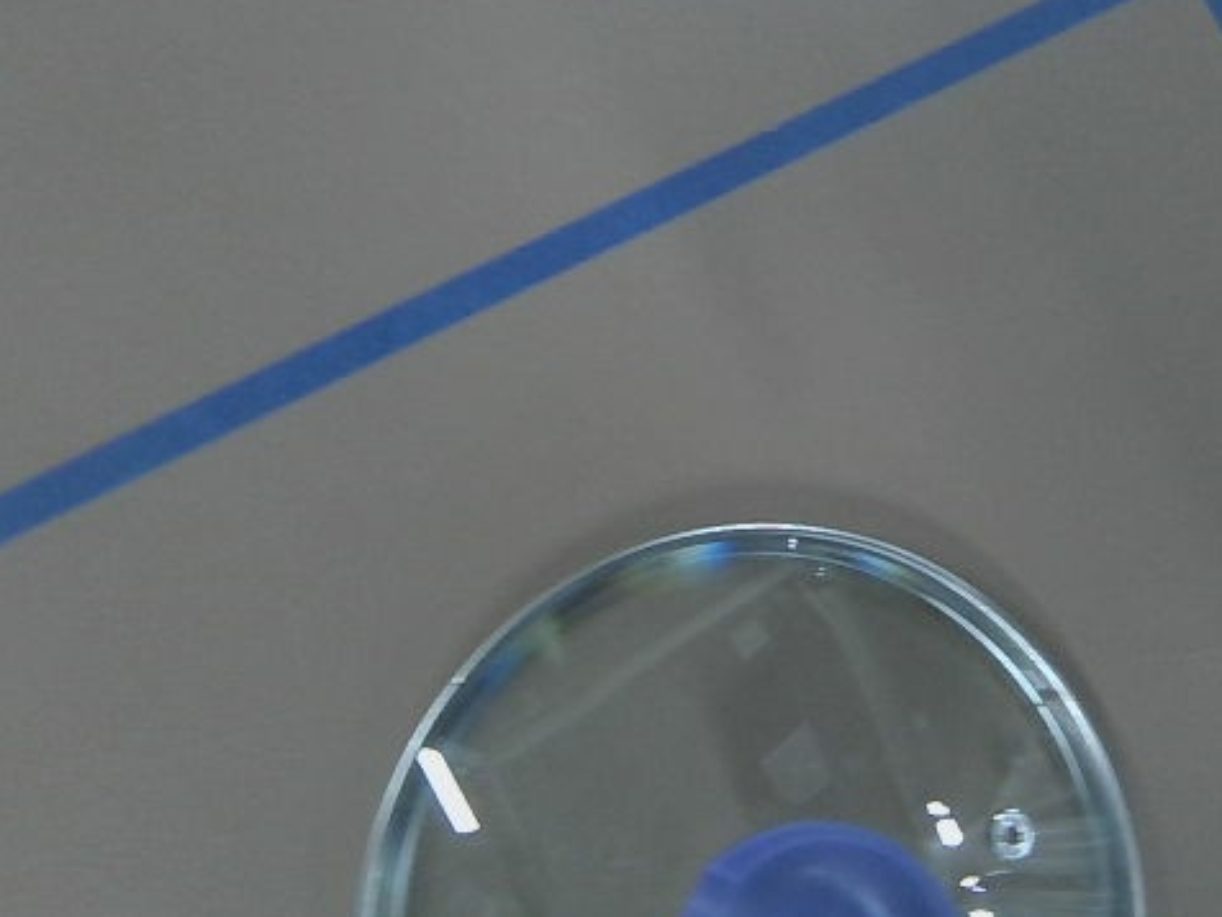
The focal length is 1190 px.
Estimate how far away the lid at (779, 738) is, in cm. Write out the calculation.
Actual size: about 16.6 cm
Opposite edges: (414, 738), (1094, 738)
Size in pixels = 1094 - 414 = 680 px
Depth = focal length * actual size / size in pixels = 1190 * 16.6 / 680 = 29.1 cm
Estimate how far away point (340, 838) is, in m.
0.269
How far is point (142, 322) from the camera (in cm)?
27.5
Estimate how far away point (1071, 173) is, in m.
0.319
